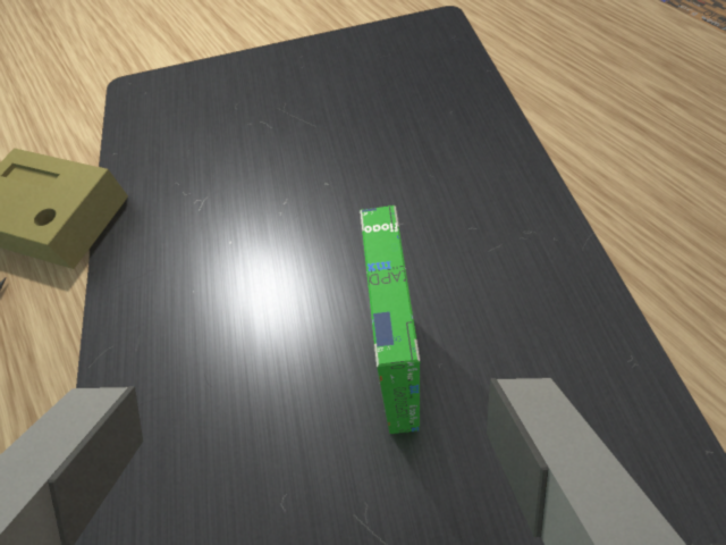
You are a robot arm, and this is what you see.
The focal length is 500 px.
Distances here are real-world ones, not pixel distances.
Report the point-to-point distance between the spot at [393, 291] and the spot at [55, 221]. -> 25.9 centimetres
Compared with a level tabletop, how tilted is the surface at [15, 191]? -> 0 degrees
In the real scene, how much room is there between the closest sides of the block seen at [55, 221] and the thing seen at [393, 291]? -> 21.3 centimetres
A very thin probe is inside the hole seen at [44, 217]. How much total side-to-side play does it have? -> 1.5 centimetres
